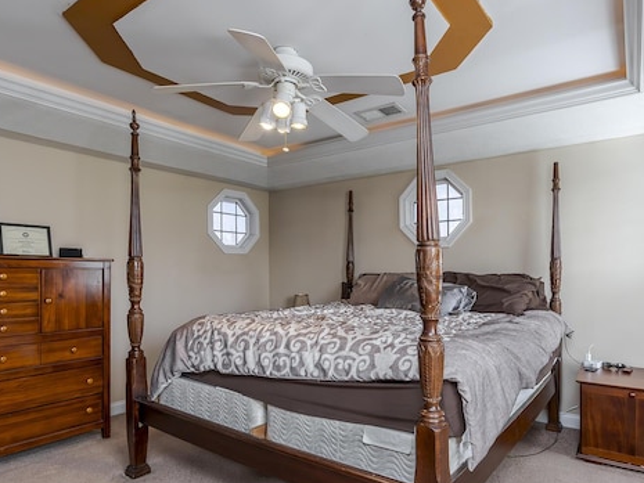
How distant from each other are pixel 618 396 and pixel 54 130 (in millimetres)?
4327

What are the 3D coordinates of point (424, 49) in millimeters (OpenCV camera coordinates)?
(359, -662, 1518)

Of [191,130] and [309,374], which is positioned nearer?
[309,374]

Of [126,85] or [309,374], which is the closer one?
[309,374]

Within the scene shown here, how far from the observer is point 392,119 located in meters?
3.86

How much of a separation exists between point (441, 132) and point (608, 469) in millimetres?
2726

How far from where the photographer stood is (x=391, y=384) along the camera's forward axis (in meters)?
1.72

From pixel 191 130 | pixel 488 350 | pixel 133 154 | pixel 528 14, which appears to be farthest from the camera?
pixel 191 130

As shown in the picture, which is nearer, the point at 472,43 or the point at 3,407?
the point at 472,43

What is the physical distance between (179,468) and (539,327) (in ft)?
7.93

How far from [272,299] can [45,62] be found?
129 inches

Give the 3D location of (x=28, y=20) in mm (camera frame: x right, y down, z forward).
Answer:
(-1525, -1158, 2543)

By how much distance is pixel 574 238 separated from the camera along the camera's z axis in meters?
3.35

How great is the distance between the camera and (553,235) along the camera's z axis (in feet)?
10.8

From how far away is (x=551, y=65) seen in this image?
8.95ft

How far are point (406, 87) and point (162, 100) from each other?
190 centimetres

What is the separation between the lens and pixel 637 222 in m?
3.08

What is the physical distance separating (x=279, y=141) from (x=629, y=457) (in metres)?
3.94

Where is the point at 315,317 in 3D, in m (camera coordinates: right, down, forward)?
(-0.04, 0.50, 2.87)

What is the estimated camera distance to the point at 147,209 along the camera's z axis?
4.39 meters

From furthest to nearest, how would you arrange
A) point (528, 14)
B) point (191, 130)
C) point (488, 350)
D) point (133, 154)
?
point (191, 130) > point (133, 154) > point (528, 14) > point (488, 350)

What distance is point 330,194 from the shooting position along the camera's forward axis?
16.4ft

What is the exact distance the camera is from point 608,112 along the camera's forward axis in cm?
290
